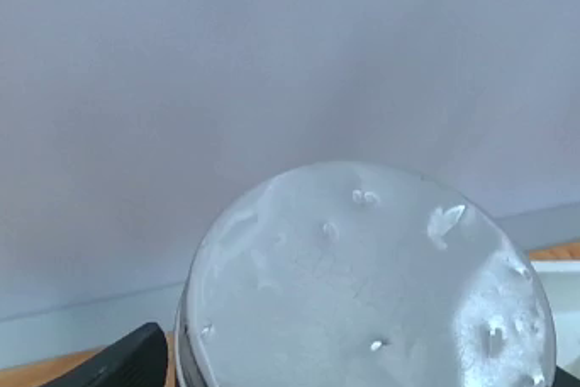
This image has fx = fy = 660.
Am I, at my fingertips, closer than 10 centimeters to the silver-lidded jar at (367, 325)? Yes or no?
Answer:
Yes.
